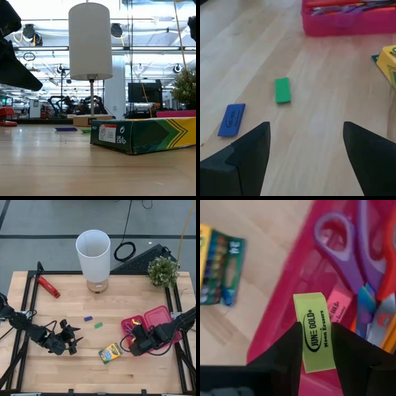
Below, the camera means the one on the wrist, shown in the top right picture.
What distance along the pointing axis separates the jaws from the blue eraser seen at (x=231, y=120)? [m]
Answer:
Roughly 0.091m.
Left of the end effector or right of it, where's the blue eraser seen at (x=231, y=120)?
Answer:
Left.
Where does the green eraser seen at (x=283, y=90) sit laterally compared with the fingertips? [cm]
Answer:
Left: 2.1cm.
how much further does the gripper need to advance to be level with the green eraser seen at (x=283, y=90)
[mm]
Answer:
Roughly 126mm.
